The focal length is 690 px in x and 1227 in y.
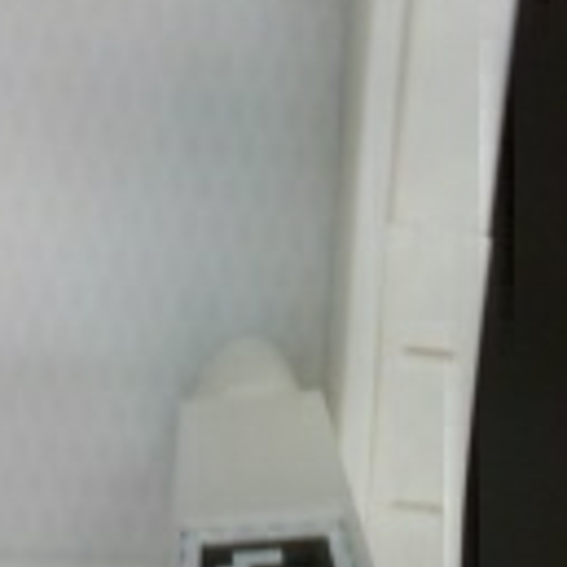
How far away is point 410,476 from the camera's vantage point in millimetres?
156

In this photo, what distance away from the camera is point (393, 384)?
0.153m

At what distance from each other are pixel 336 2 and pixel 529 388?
0.077 meters

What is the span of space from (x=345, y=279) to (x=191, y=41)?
0.049 meters

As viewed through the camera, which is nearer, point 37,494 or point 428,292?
point 428,292

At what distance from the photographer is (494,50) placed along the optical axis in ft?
0.479

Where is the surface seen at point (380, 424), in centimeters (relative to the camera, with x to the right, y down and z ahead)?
(2.1, 1.7, 15.4)

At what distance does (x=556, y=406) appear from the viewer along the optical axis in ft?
0.616

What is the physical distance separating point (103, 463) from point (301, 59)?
0.076 m

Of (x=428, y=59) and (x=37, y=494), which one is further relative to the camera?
(x=37, y=494)

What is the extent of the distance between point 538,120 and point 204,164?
8.3cm

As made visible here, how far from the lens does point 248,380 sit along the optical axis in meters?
0.163

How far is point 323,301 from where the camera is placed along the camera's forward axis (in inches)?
6.90

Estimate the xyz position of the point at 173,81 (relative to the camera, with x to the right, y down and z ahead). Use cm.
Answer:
(-2.6, -2.7, 16.6)

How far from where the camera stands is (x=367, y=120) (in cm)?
14.7

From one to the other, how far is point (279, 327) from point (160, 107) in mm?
42

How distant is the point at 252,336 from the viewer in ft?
0.574

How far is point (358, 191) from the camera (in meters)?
0.150

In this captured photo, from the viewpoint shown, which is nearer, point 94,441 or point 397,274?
point 397,274

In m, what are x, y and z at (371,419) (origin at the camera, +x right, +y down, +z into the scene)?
(0.019, 0.017, 0.153)

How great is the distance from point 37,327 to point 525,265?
0.406 ft
